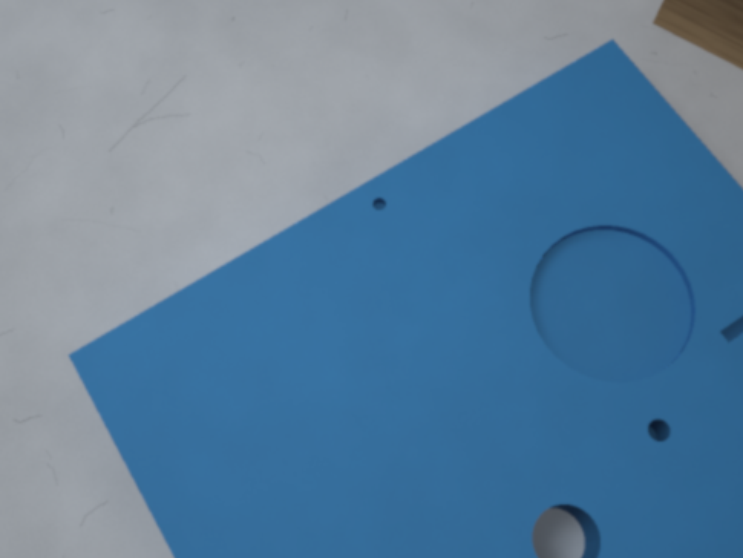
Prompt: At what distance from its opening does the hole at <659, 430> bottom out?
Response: ~0.5 inches.

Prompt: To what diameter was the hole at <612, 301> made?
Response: ~2.1 inches.

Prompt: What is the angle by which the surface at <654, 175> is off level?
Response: ~0°.

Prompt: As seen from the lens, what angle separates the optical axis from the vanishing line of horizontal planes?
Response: ~70°.

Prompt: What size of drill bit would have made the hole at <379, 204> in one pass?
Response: ~0.2 inches.

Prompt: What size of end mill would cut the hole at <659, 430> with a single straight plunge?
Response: ~0.3 inches.

